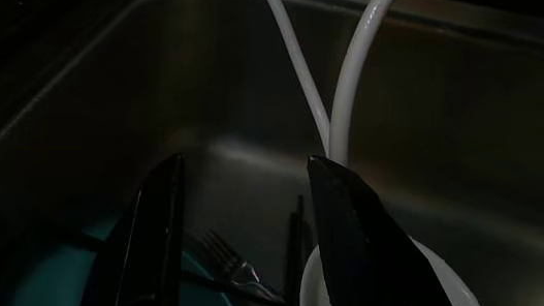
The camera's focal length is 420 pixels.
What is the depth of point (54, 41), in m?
0.24
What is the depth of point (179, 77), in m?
0.38
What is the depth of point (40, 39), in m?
0.24
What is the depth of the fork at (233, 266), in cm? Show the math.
True size ≈ 8.0 cm
Endpoints: (201, 237), (267, 298)
Apparent size = √((267 − 201)² + (298 − 237)²) = 90 px
Distance from the camera = focal length × true size / apparent size = 420 × 8.0 / 90 = 37.3 cm
